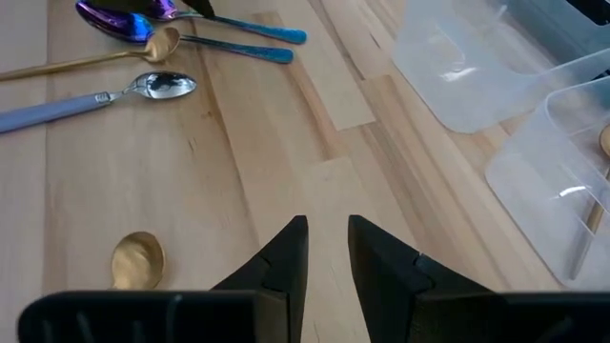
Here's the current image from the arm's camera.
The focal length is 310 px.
Q1. If a second camera were placed far out along the first camera's view direction, facing back at it, which object would it see as closer, the iridescent spoon at pixel (x=128, y=27) or the gold spoon at pixel (x=138, y=255)?
A1. The iridescent spoon

Q2. Is the sign of range_to(the gold spoon at pixel (x=138, y=255)) minus range_to(the iridescent spoon at pixel (x=128, y=27)) positive or negative?
A2. Negative

